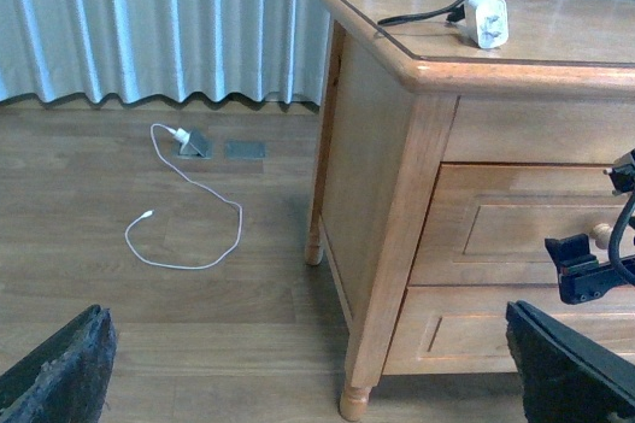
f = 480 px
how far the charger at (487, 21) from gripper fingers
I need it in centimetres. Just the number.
40.2
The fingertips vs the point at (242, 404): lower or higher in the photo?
higher
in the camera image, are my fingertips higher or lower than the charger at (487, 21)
lower
